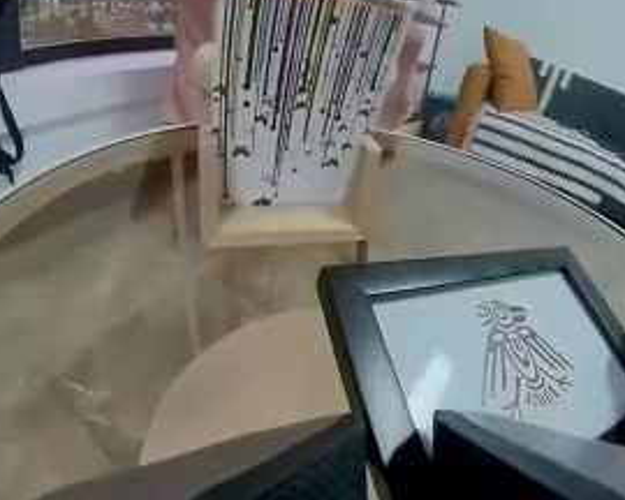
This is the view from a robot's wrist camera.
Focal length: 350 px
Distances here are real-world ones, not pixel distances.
(1) So how far is the point at x=538, y=91 from the point at x=461, y=234?
Solution: around 164.4 cm
(2) So how far is the point at x=600, y=369 from the point at x=459, y=355?
Solution: around 6.7 cm
(3) So how far is the point at x=505, y=299 from the point at x=561, y=281?
Solution: around 3.3 cm
(4) From where the camera is, is the point at x=561, y=281 the more distant one compared to the point at x=538, y=91?
Solution: no
(5) How far does the point at x=429, y=133 lie from the point of view of this shot?
Solution: around 172.4 cm
(6) How far from the camera would you say the point at x=600, y=369 is?
Solution: around 10.8 cm
(7) Tell me the distance from the viewpoint to the point at x=505, y=299.
Solution: around 12.0 cm
